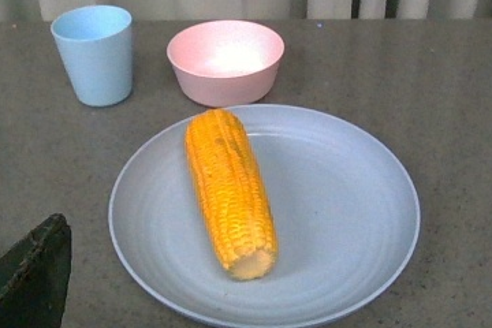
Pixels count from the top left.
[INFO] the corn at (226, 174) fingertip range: 28.4 centimetres
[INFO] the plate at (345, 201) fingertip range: 33.1 centimetres
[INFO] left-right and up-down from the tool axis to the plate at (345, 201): right by 6.5 centimetres; down by 20.5 centimetres
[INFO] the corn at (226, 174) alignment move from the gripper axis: left by 2.5 centimetres; down by 16.4 centimetres
